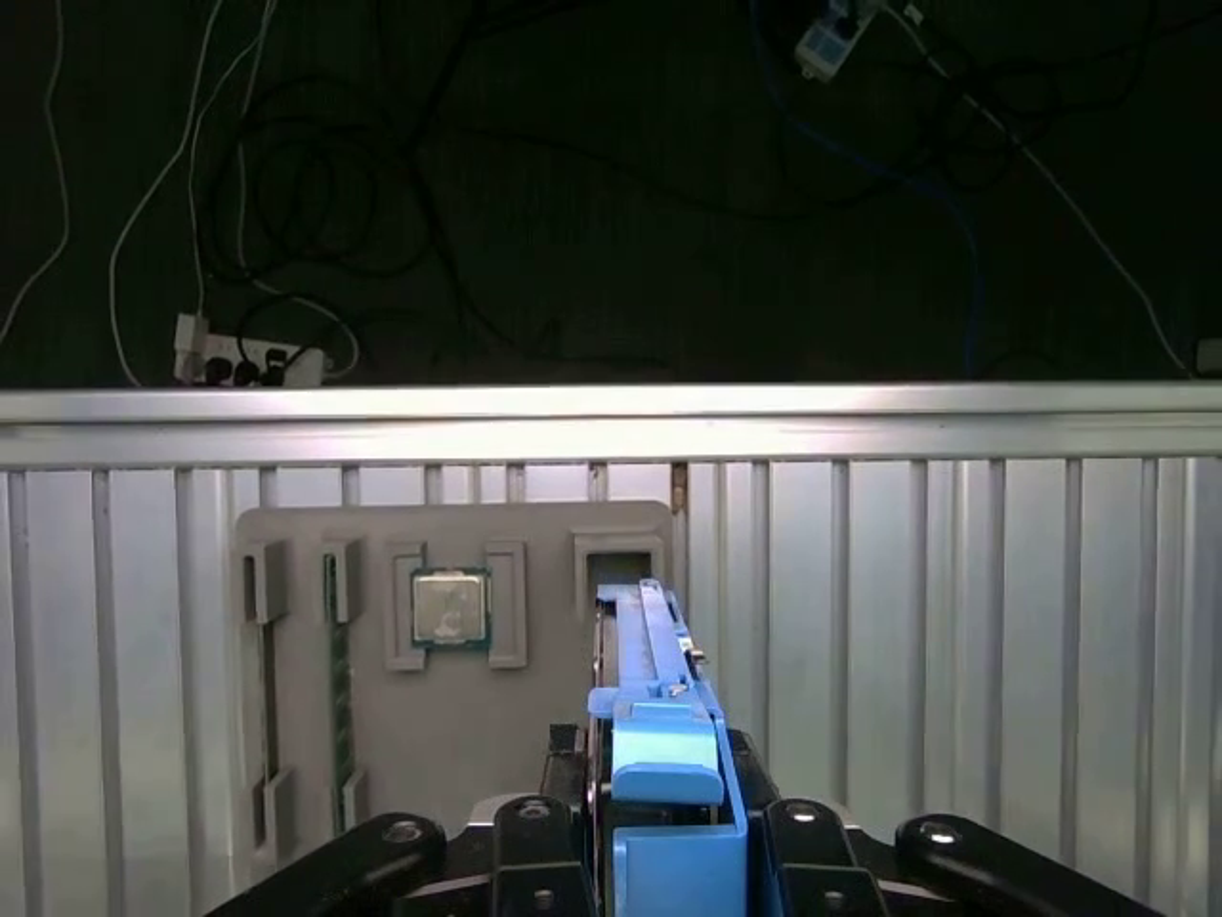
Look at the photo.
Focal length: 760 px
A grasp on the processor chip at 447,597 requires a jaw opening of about 3 cm.
